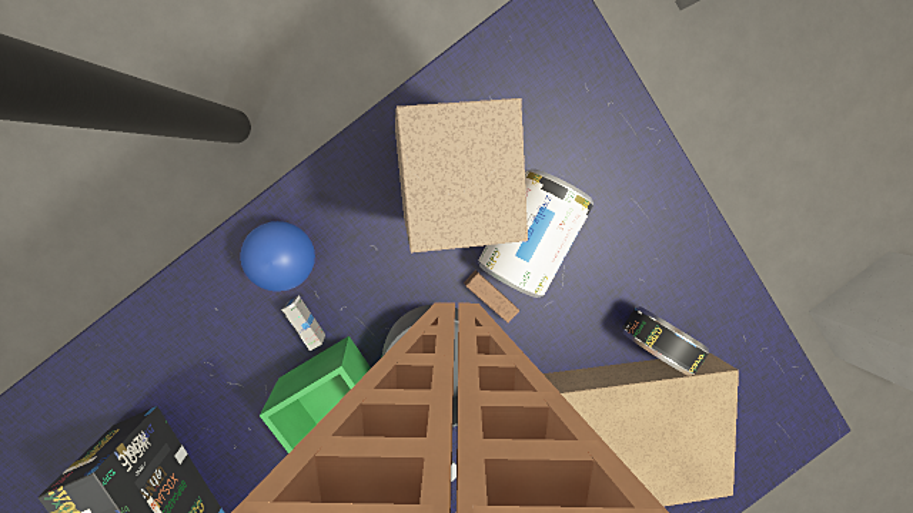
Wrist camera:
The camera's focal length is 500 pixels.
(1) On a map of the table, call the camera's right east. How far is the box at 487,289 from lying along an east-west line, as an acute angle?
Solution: 43°
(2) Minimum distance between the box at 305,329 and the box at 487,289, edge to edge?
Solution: 15.7 cm
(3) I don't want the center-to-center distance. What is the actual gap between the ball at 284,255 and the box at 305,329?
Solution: 1.6 cm
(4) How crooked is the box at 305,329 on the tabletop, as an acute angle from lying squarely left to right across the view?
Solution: 61°
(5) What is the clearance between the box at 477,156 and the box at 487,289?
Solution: 6.0 cm
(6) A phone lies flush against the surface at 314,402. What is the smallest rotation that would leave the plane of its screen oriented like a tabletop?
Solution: 0°
